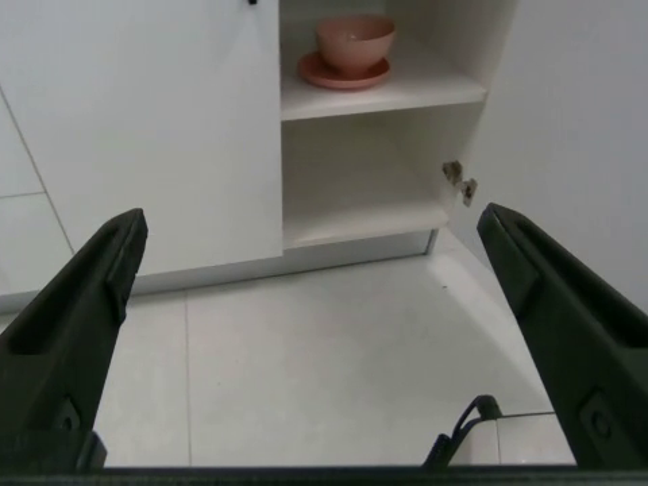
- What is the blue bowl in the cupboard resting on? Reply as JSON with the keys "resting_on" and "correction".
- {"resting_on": "a saucer", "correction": "The bowl is pink, not blue."}
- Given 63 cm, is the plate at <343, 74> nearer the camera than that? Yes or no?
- no
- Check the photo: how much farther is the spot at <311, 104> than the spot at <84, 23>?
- approx. 19.5 cm
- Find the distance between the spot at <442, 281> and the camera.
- approx. 100.8 cm
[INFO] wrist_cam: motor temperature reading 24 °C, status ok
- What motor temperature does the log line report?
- The log reports a motor temperature of 24 °C.
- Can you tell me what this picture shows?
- A white cabinet with one door open reveals a pink bowl on a matching saucer on a shelf above an empty one, with black gripper fingers at the sides of the view.
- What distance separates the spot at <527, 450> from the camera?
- approx. 48.5 cm
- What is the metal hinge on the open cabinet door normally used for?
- Letting the door swing open and shut
